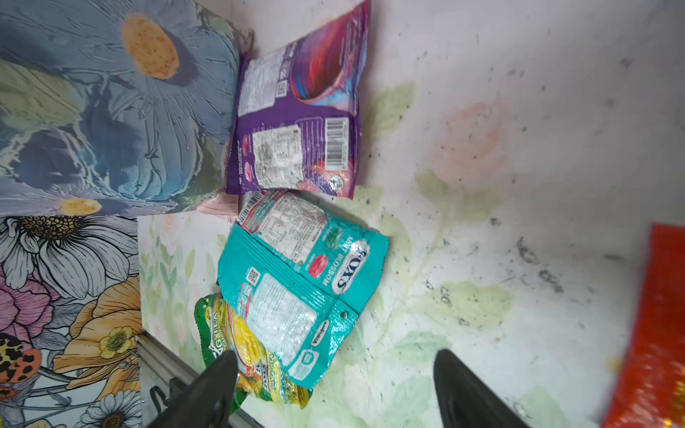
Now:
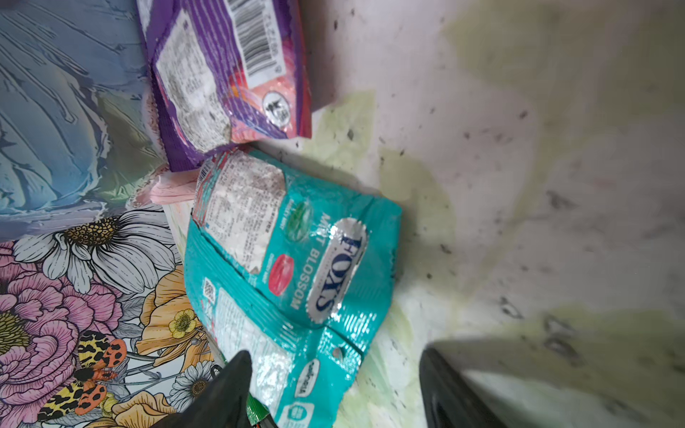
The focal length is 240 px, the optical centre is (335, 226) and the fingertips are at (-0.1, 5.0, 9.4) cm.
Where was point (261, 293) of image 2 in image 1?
[302, 276]
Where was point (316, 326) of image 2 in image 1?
[335, 296]
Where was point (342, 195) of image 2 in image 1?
[359, 229]
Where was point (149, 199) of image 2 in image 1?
[197, 208]
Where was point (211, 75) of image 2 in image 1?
[301, 156]
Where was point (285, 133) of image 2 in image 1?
[336, 193]
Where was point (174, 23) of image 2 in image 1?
[285, 126]
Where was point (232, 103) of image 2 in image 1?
[310, 172]
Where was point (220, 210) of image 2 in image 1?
[275, 225]
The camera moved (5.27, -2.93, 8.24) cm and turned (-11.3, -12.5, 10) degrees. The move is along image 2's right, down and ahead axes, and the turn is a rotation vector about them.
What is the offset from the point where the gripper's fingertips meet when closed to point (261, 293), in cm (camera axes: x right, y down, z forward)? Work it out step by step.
Same point in image 1: (302, 276)
Lens distortion: small
With the camera's turn undone = (302, 276) rotated by (11.3, 12.5, -10) degrees = (360, 228)
Shift in x = 360 - 261 = 99 px
Pixels from centre = 360 - 335 = 25 px
Depth = (focal length · move right - pixels from centre · move ahead) / shift = (240 · 5.27 - 25 · 8.24) / 99 = (1264.8 - 206) / 99 = 1058.8 / 99 = 10.7 cm
Right of the camera ≈ -3.3 cm
Down from the camera ≈ 2.8 cm
From the fingertips = (right, down, depth) - fingertips = (-3.3, 2.8, 10.7) - (-0.1, 5.0, 9.4) = (-3.2, -2.2, 1.3) cm
Between the fingers? no
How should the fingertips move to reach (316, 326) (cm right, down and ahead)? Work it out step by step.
Same point in image 1: (335, 296)
Lens distortion: small
With the camera's turn undone = (335, 296) rotated by (11.3, 12.5, -10) degrees = (395, 243)
Shift in y = 243 - 326 = -83 px
Pixels from centre = 243 - 226 = 17 px
Depth = (focal length · move down - pixels from centre · move ahead) / shift = (240 · (-2.93) - 17 · 8.24) / (-83) = (-703.2 - 140.08) / (-83) = -843.28 / (-83) = 10.2 cm
Right of the camera ≈ -0.8 cm
Down from the camera ≈ 4.0 cm
From the fingertips = (right, down, depth) - fingertips = (-0.8, 4.0, 10.2) - (-0.1, 5.0, 9.4) = (-0.7, -1.0, 0.8) cm
Between the fingers? maybe
